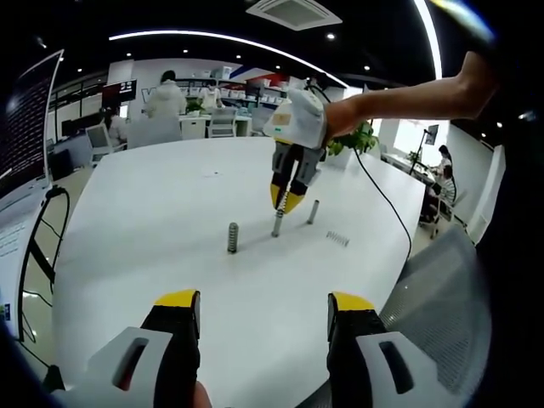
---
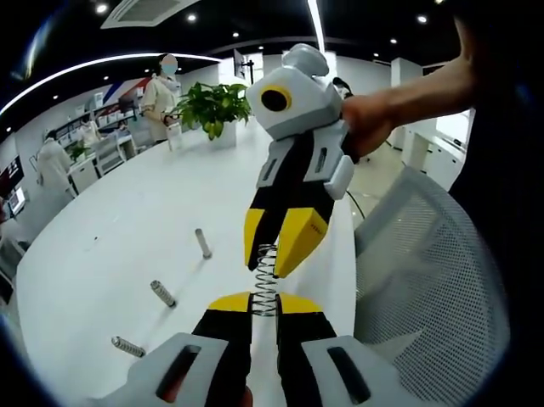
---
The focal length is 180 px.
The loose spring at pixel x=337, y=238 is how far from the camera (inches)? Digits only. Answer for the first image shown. 14.8
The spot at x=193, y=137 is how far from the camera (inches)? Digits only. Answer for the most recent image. 43.4
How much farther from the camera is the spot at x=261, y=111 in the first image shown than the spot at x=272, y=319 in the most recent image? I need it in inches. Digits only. 98.3
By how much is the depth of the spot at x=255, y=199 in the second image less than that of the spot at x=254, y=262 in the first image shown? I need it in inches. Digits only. 5.4
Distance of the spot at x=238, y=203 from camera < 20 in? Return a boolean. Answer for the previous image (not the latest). true
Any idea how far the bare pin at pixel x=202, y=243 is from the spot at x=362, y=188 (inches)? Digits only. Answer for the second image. 84.5
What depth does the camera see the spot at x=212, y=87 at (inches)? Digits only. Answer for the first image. 171.6
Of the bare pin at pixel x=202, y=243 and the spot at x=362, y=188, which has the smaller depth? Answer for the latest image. bare pin at pixel x=202, y=243
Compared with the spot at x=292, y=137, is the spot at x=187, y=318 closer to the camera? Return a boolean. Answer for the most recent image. false
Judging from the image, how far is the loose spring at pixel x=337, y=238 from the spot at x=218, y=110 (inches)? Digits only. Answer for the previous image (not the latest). 121.4
